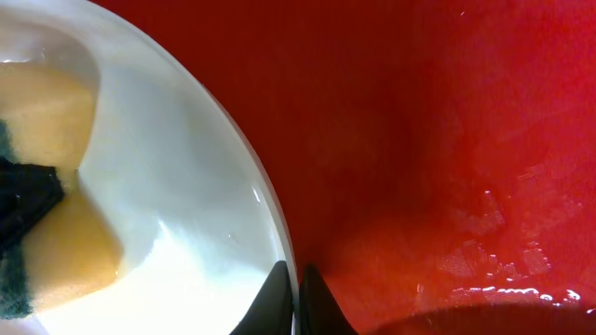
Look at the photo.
1. Can you tell how far point (51, 30) is from the camera?
~105 mm.
2. Need depth of point (270, 201) from the camera.
~97 mm.
3. Camera-to-point (127, 228) range?
~116 mm.
4. Nearer to camera: point (481, 46), or point (256, 235)?
Point (481, 46).
